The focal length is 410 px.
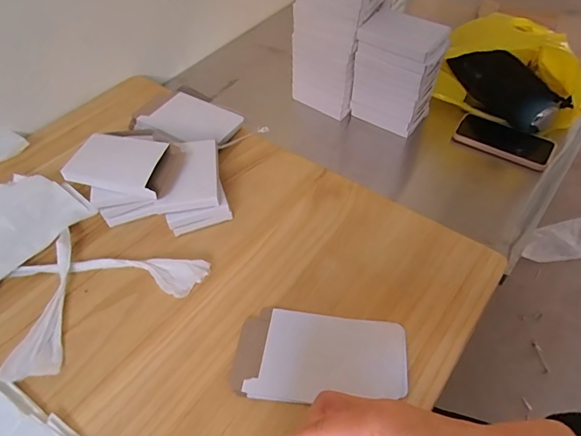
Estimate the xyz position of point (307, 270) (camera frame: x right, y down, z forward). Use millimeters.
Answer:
(23, 69, 539)

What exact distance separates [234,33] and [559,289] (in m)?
1.068

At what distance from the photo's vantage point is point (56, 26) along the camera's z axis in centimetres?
86.9

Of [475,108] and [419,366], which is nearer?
[419,366]

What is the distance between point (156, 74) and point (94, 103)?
0.264 metres

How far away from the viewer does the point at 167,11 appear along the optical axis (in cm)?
91.3

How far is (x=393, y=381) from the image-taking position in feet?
1.448

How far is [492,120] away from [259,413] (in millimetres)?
688

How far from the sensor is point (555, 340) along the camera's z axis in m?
1.006

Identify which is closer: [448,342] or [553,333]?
[448,342]

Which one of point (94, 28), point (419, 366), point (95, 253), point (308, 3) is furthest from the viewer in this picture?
point (94, 28)

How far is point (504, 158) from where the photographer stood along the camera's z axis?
73.0 cm

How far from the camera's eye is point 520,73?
2.551 feet

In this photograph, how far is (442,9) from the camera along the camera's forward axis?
3.620ft

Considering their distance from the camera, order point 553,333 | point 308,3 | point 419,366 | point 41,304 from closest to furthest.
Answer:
point 419,366 < point 41,304 < point 308,3 < point 553,333

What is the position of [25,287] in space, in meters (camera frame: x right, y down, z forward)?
(-0.351, 0.092, 0.537)

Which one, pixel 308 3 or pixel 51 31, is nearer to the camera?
pixel 308 3

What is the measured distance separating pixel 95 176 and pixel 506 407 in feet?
3.153

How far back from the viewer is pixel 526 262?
114.1cm

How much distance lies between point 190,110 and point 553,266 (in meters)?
1.051

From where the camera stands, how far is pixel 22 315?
50.9 cm

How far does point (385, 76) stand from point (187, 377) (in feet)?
1.845

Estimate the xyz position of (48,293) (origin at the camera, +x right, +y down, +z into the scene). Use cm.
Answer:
(-31.3, 9.7, 52.4)
